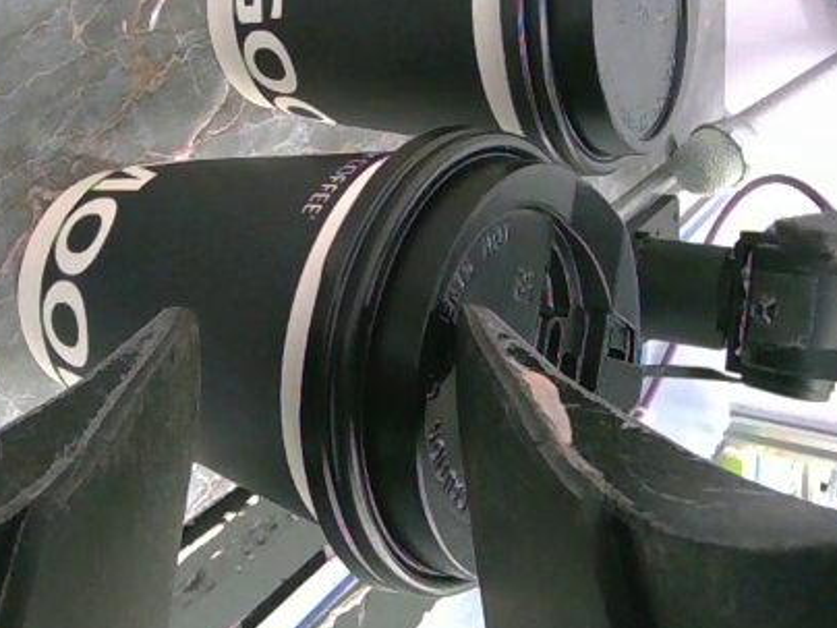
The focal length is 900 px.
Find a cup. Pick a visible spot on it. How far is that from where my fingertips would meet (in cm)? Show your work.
Where the fingertips would meet: pixel (323, 326), depth ≈ 14.9 cm
Cup: pixel (324, 253), depth ≈ 14.9 cm
Ahead = object depth - fingertip depth = 14.9 - 14.9 = 0.0 cm
Right of the fingertips ≈ 0.0 cm
Down from the fingertips ≈ -1.2 cm
Straight-line distance = √(ahead² + right² + down²) = √(0.0² + 0.0² + (-1.2)²) = 1.2 cm
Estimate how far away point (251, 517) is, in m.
0.298
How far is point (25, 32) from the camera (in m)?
0.213
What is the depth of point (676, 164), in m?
0.633
